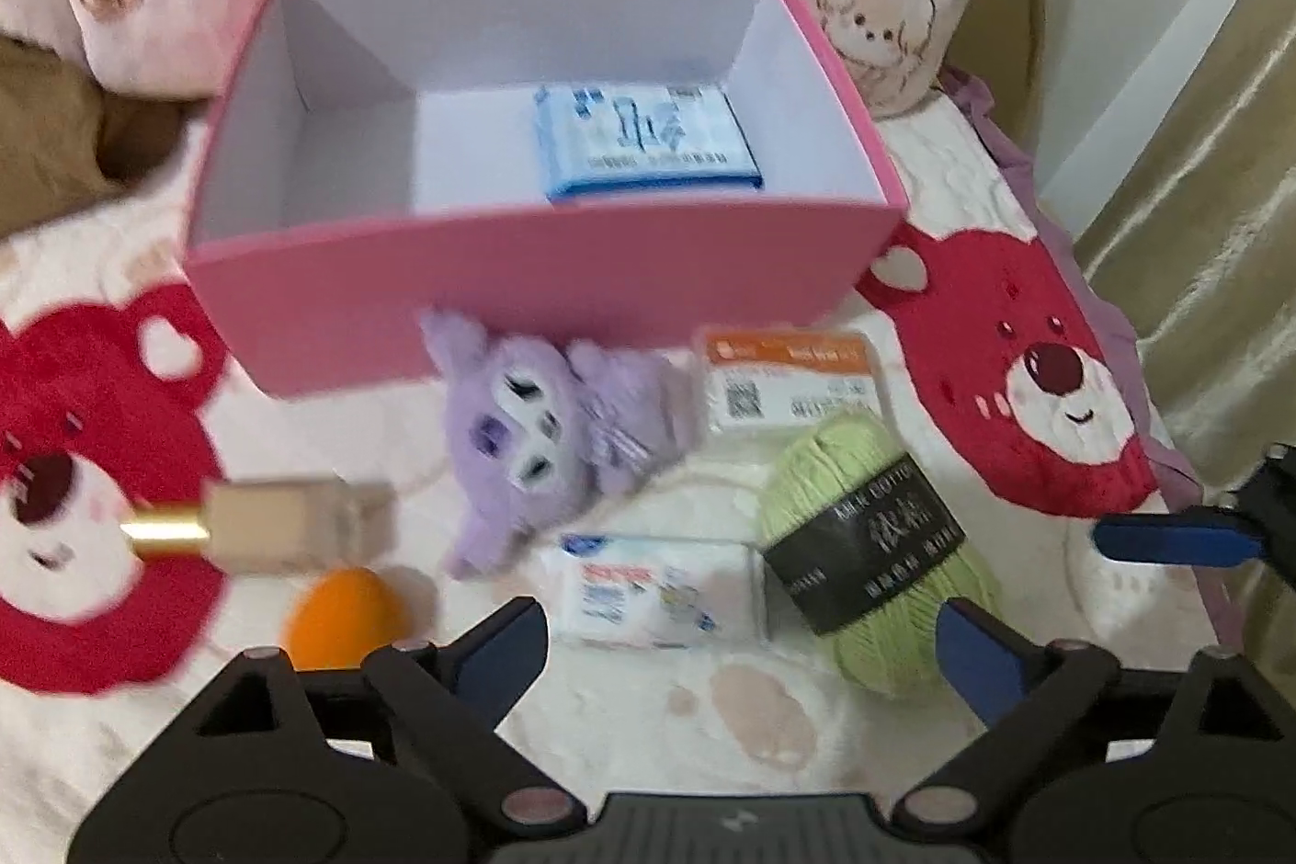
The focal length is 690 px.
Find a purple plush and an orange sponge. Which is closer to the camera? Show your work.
Purple plush: pixel (516, 425), depth: about 25.8 cm
Orange sponge: pixel (352, 611), depth: about 21.9 cm
Depths: 21.9 < 25.8
Answer: orange sponge
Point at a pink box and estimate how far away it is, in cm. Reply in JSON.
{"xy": [372, 176], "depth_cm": 32.6}
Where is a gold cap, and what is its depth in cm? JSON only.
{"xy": [174, 528], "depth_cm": 21.8}
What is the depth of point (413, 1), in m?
0.28
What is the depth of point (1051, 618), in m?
0.34
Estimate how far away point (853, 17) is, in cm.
38.6
